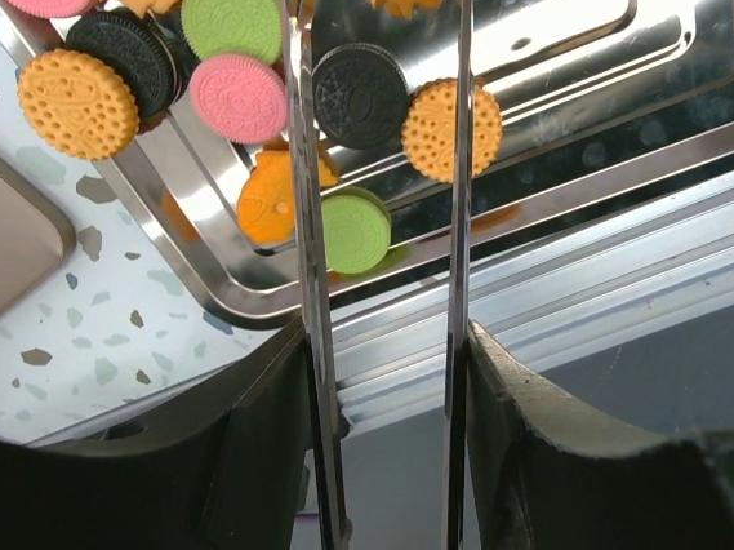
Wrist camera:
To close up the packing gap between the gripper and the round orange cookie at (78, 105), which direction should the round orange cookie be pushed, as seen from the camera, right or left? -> right
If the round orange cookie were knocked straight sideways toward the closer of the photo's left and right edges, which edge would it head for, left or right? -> left
